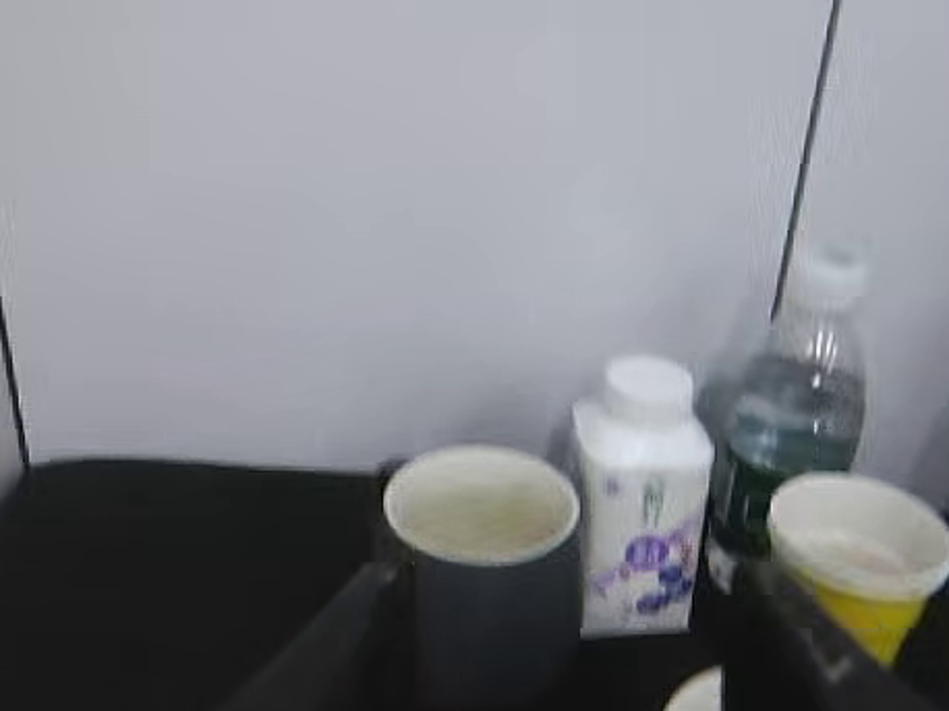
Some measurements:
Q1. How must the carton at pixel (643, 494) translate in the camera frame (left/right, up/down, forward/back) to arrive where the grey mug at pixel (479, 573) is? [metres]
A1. 0.066 metres to the left, 0.021 metres down, 0.060 metres back.

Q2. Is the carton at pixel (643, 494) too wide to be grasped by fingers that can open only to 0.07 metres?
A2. Nope.

